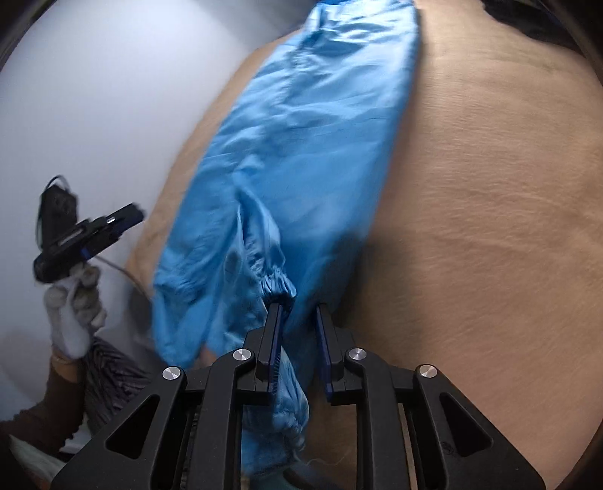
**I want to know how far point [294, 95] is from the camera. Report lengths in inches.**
~7.8 inches

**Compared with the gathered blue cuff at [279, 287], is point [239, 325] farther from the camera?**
yep

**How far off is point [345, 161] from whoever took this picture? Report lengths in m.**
~0.136 meters

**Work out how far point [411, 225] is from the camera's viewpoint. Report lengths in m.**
~0.110 meters

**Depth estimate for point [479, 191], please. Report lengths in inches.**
~3.4 inches

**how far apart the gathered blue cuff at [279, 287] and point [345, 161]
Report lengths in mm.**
~86 millimeters

